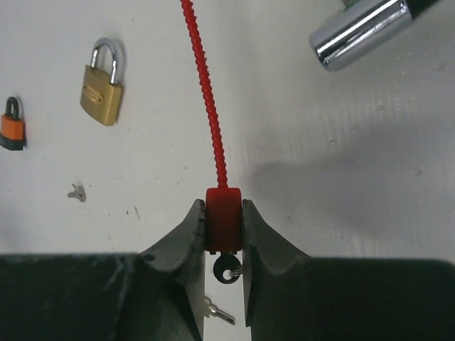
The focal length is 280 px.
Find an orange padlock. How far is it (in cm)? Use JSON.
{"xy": [13, 127], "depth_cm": 37.9}
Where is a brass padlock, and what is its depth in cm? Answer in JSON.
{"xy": [102, 89], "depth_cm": 24.4}
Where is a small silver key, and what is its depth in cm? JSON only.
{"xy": [225, 316], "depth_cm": 22.5}
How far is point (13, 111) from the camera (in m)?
0.394
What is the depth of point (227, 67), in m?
0.184
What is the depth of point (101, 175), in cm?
29.9
